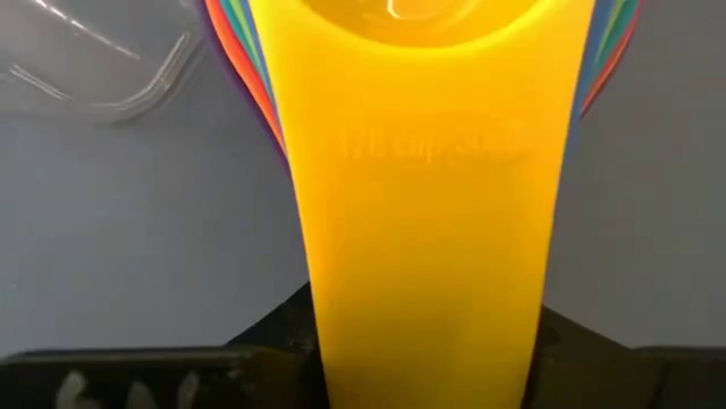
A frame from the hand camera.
How far from the camera would you say pixel (406, 369) is?
Approx. 6.4 cm.
Estimate how far from the lens pixel (463, 36) is.
Approx. 4.9 cm.
I need to know if pixel (625, 225) is closer than 29 cm to the camera. (yes/no)
Yes.
how far away is pixel (176, 203) from the camera in this shot
Approx. 13.0 cm.
Please compute the straight-line distance between pixel (176, 203) and pixel (625, 225).
Approx. 18.0 cm.
